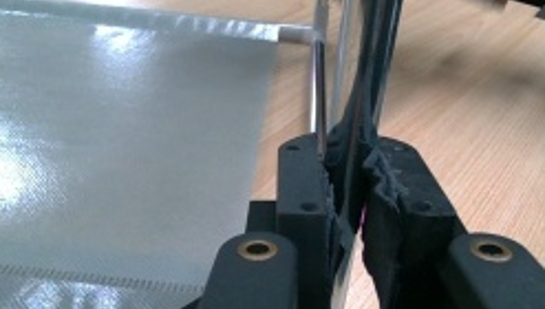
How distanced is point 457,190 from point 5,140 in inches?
8.62

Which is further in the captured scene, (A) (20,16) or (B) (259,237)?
(A) (20,16)

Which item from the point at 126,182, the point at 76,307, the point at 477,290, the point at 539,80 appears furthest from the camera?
the point at 539,80

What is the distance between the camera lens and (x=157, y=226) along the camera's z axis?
0.641ft

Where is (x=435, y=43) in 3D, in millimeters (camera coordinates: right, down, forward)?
(130, -88, 377)

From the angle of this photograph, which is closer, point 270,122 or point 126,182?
point 126,182

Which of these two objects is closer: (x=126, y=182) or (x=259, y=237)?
(x=259, y=237)

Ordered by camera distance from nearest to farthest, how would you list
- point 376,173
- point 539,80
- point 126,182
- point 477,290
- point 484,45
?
1. point 477,290
2. point 376,173
3. point 126,182
4. point 539,80
5. point 484,45

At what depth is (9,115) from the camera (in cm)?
25.1

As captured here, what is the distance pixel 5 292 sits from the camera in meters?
0.165

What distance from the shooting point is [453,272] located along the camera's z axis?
0.070m

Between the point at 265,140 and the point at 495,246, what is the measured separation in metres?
0.183

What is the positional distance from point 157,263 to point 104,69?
163 mm

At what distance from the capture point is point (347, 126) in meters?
0.092

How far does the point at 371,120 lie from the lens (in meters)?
0.092

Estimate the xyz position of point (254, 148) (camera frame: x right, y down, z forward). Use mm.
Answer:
(-9, -3, 243)

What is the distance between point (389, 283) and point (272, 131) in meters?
0.182

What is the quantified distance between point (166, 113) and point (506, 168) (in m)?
0.183

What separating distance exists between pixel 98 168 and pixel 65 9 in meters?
0.196

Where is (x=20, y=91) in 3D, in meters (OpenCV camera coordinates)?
(-0.139, -0.034, 0.272)

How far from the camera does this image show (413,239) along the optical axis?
0.076m

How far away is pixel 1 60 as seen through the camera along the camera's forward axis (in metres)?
0.298

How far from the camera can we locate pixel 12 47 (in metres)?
0.314
